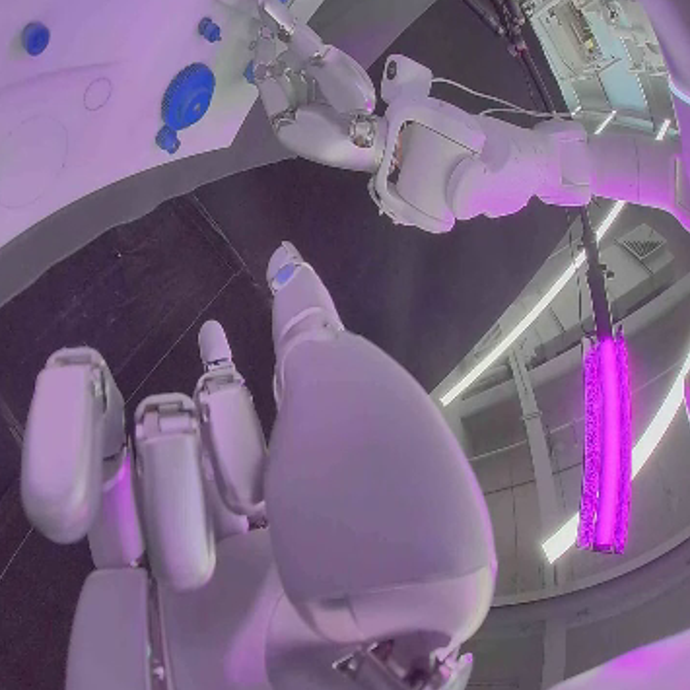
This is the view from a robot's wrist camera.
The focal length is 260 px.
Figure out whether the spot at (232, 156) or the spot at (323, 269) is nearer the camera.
The spot at (232, 156).
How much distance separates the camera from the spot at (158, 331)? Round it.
25 inches.
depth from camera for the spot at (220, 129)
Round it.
12 inches.
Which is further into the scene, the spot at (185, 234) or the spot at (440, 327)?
The spot at (440, 327).
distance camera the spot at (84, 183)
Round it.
6 inches.
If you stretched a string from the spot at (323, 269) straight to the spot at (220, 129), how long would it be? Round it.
31 inches.
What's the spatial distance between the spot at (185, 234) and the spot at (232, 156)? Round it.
18 inches.
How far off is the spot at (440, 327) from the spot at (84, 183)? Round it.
52 inches.
